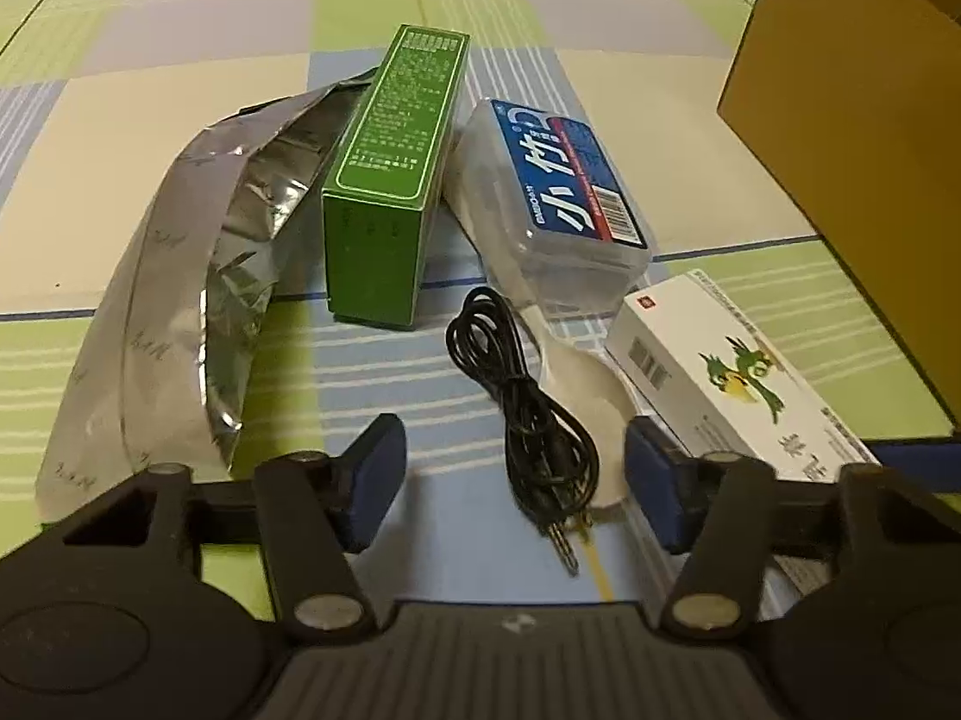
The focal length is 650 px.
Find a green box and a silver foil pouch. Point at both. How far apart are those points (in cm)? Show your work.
Green box: at (380, 191), depth ≈ 18.5 cm
Silver foil pouch: at (159, 378), depth ≈ 13.8 cm
Gap in the image plane ≈ 6.8 cm
Depth gap = 18.5 - 13.8 = 4.7 cm
Total distance = √(gap in the image plane² + depth gap²) = √(6.8² + 4.7²) = 8.3 cm
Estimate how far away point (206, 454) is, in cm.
13.2
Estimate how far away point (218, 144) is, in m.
0.181
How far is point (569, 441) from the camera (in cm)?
18.0
